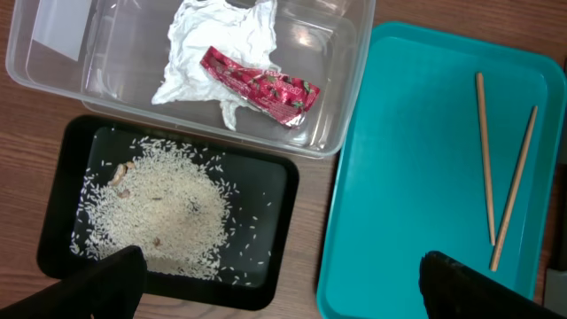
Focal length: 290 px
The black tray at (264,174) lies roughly 0.282 meters from the fingertips.
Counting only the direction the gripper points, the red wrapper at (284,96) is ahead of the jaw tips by 0.266 meters.
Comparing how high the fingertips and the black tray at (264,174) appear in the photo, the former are lower.
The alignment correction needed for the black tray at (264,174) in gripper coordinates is 0.026 meters left and 0.109 meters down.
